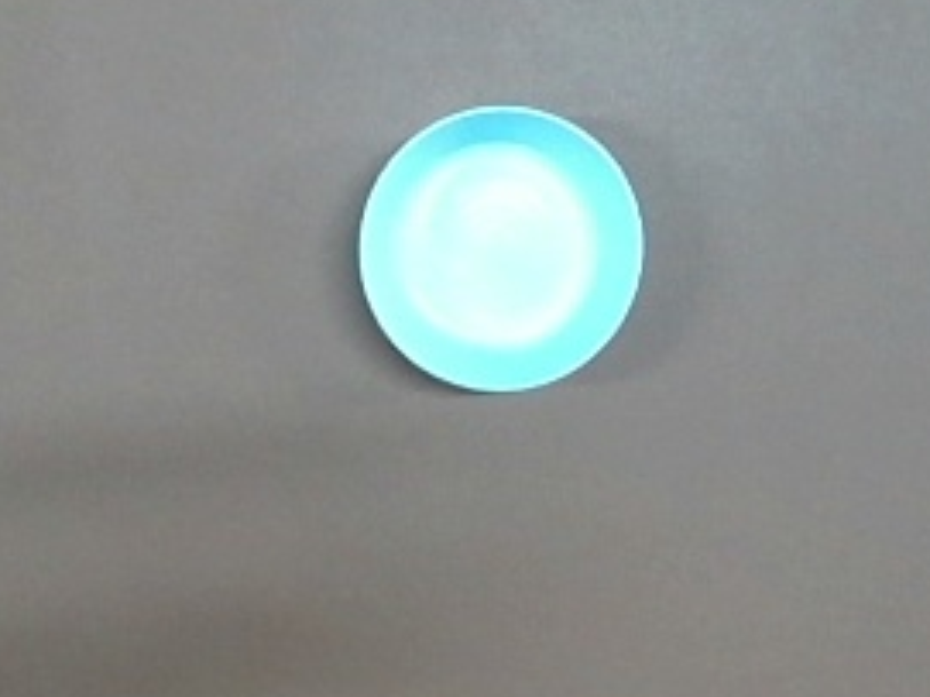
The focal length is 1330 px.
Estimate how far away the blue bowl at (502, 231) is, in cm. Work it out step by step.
Physical span ≈ 12.2 cm
Edge pixels: (501, 108), (501, 389)
Span in the image = 389 − 108 = 281 px
Distance = focal length × physical span / span in the image = 1330 × 12.2 / 281 = 57.7 cm
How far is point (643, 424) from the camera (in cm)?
61.6
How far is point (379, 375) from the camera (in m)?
0.615
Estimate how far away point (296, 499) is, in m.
0.625
